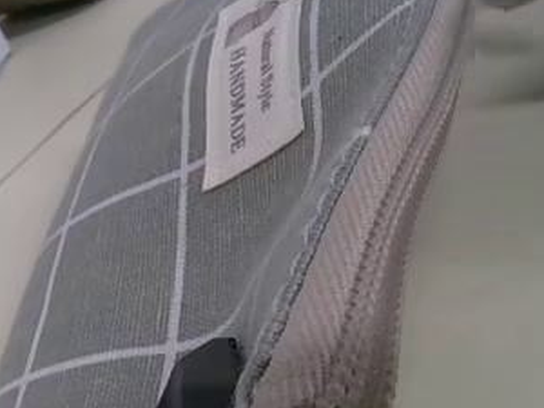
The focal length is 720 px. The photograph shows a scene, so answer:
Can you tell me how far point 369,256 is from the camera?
2.75 inches

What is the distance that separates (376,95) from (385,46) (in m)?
0.017

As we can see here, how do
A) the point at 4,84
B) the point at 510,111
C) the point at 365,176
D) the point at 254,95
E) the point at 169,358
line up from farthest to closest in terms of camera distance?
the point at 4,84, the point at 510,111, the point at 254,95, the point at 169,358, the point at 365,176

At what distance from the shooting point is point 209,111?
14.2cm

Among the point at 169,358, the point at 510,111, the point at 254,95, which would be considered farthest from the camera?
the point at 510,111

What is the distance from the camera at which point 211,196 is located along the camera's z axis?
0.129 m

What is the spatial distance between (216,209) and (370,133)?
44 mm

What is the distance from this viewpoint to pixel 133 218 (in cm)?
14.0

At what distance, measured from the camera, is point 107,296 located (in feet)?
0.426

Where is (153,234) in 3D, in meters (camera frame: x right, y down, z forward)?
(-0.022, 0.006, 0.133)

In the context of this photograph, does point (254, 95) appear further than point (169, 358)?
Yes

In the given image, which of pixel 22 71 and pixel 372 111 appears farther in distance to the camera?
pixel 22 71

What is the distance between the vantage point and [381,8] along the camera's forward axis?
5.00 inches

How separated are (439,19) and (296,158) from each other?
0.030m

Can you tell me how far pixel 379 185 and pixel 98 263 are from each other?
0.077 meters

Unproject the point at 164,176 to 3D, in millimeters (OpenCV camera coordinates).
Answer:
(-21, -5, 140)

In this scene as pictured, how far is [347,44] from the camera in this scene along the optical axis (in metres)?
0.128

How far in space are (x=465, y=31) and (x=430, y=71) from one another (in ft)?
0.046

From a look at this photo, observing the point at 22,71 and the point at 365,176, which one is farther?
the point at 22,71

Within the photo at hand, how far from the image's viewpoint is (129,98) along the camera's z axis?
0.577 ft

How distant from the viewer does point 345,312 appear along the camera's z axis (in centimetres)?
6.5

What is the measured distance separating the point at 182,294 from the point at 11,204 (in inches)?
6.25

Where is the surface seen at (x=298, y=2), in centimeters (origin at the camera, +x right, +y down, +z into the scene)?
(0.5, -3.9, 14.6)
